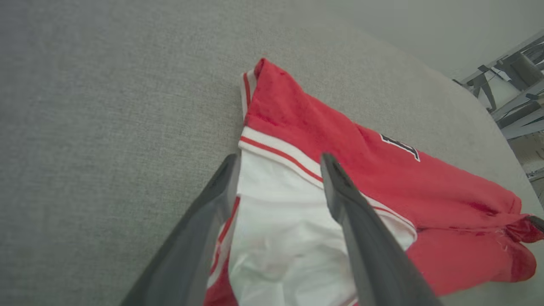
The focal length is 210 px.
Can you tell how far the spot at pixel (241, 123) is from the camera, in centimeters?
17.2

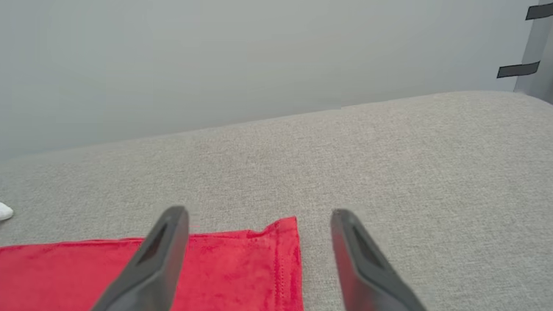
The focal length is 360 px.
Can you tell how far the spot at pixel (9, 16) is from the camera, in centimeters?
56.0

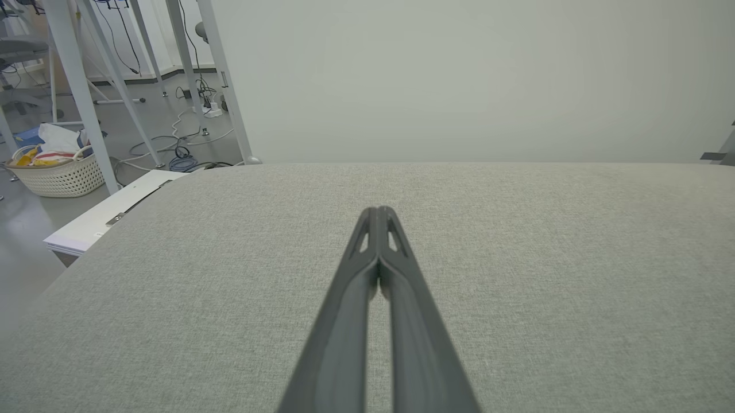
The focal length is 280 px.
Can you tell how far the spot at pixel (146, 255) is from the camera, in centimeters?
30.1

